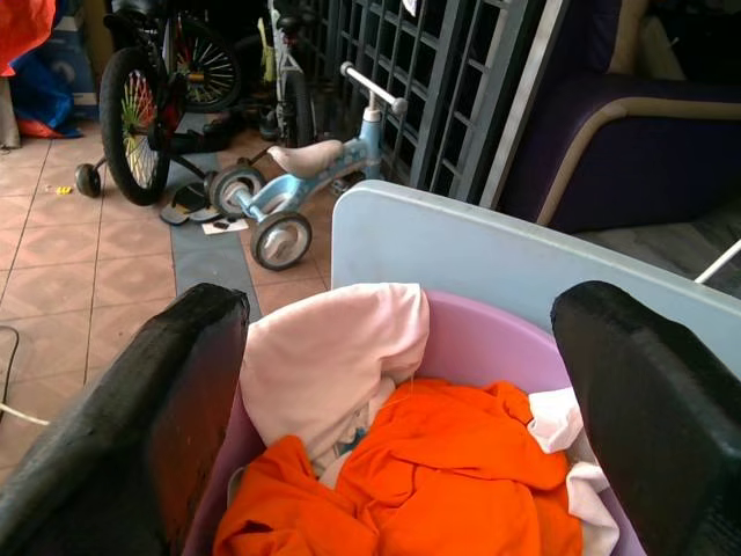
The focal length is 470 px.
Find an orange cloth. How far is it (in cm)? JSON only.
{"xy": [448, 475], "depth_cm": 34.2}
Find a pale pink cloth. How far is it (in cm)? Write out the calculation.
Position in the image: (325, 356)
Endpoints: (257, 429), (402, 284)
Apparent span = sqrt((402 - 257)^2 + (429 - 284)^2) = 205 px
Real span ≈ 16.5 cm
Depth = focal length * real span / apparent span = 470 * 16.5 / 205 = 37.8 cm
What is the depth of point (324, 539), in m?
0.29
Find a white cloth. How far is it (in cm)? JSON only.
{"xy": [557, 425], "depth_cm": 34.9}
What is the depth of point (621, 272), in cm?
38.4
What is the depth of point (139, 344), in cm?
6.7
